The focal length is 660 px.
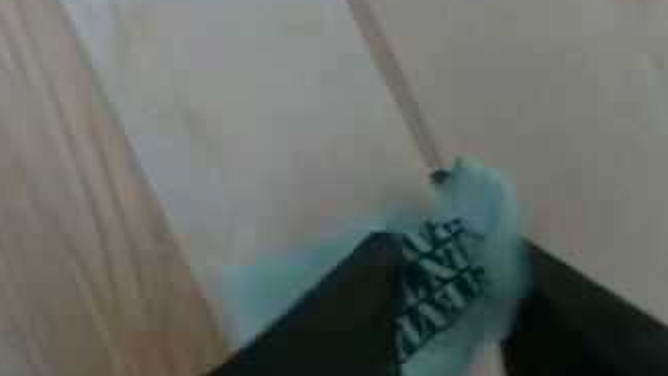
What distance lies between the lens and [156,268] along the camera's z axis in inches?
4.54

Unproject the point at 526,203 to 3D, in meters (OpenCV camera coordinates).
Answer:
(0.033, 0.003, 0.112)

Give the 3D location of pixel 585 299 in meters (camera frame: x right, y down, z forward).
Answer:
(0.030, 0.013, 0.078)

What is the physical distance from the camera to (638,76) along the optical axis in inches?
4.36

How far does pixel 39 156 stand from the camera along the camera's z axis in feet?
0.383

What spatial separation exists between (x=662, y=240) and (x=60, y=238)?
103 millimetres

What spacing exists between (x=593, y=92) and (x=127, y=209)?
82mm

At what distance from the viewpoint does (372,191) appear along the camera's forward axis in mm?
113

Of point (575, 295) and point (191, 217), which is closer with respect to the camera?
point (575, 295)

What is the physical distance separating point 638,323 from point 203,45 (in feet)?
0.267

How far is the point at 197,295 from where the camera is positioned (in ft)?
0.377

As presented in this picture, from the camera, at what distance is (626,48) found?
111 mm

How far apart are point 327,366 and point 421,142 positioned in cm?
5.6

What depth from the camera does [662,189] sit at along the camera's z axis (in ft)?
0.361

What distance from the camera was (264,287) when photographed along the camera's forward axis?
11.4 cm

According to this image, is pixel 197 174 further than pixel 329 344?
Yes

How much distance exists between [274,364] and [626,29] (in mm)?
85

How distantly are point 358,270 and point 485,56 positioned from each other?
0.152ft

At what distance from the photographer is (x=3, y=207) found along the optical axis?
11.7 centimetres

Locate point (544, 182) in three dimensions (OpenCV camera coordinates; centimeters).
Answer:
(3.6, -0.1, 11.1)

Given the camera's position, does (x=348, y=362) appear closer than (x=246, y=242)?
Yes
